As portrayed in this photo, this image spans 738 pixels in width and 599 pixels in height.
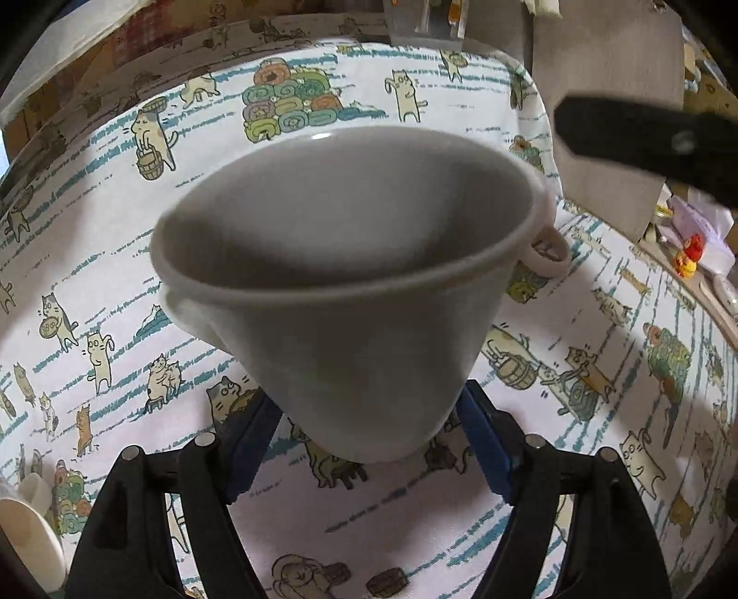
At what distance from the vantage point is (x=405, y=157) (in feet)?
0.264

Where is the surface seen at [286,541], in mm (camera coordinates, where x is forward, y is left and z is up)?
(87, 35, -100)

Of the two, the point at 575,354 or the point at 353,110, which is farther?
the point at 353,110

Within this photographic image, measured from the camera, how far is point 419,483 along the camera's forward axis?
10.3cm

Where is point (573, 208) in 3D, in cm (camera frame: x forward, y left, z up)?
(26.2, -25.0, 12.0)

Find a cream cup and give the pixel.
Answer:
(23, 543)

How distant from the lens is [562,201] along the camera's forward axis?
0.900 feet

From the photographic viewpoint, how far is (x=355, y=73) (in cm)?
16.1

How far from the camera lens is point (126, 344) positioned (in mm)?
157

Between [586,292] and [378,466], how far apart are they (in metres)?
0.193

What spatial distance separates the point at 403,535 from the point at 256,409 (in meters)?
0.079

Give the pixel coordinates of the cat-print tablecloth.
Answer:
(115, 230)

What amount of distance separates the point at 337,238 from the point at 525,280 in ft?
0.494

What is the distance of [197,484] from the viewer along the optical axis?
0.051 m

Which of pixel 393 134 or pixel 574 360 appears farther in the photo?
pixel 574 360

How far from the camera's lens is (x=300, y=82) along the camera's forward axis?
0.488ft

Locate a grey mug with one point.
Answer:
[350, 276]

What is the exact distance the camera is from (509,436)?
0.072m

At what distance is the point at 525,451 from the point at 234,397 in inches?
5.40

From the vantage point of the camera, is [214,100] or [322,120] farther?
[322,120]
